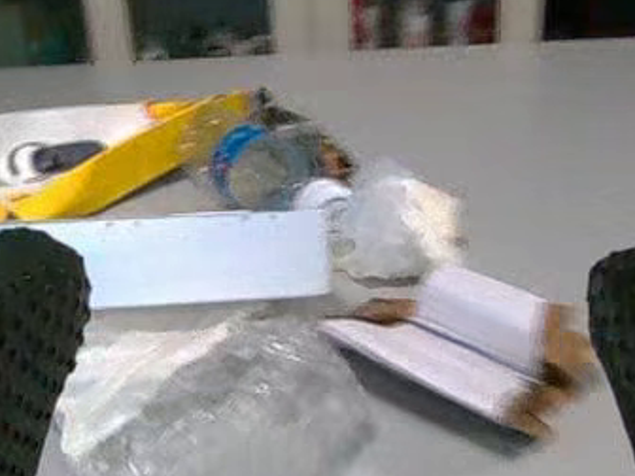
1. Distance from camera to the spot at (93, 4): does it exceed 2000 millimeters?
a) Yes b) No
b
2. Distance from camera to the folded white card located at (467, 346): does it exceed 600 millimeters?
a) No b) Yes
a
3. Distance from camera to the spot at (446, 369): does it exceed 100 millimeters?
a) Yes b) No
a
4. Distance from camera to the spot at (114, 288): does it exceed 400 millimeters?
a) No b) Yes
a
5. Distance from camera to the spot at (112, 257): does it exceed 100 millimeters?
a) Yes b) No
a
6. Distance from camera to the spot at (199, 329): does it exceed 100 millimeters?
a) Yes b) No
a
